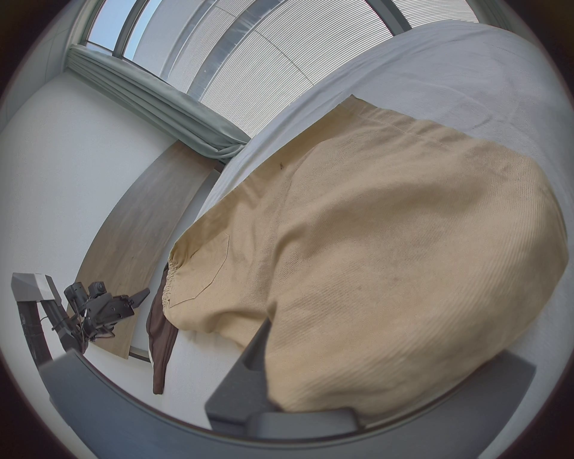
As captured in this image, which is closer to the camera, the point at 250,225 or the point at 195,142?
the point at 250,225

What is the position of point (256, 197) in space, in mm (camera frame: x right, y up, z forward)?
(-47, 51, 235)

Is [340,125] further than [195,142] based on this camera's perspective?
No

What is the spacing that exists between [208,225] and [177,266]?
158 mm

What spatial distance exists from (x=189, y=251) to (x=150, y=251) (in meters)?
0.628

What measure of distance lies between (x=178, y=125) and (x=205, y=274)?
1.240m

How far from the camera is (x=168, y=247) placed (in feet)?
2.493

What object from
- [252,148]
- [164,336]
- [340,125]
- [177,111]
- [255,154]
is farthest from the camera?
[177,111]

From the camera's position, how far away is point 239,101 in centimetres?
87.3

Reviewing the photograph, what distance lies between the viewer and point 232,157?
43.94 inches

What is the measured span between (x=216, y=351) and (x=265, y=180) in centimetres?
24.6

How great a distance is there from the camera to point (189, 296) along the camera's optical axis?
0.729 ft

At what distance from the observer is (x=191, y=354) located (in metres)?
0.179

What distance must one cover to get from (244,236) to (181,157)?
119.0 cm

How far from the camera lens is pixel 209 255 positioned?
10.92 inches

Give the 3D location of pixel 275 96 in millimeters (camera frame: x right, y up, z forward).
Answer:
(-73, 902, 850)

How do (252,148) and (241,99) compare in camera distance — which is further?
(241,99)

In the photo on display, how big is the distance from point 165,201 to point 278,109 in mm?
982

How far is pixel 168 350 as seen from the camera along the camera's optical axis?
0.812ft

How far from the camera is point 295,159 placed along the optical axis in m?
0.228

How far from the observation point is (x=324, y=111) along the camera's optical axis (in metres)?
0.256

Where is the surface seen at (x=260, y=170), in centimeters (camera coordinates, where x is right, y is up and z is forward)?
(-4.2, 9.7, 24.2)

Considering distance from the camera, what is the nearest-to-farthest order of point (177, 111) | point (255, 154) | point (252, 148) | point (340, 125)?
1. point (340, 125)
2. point (255, 154)
3. point (252, 148)
4. point (177, 111)
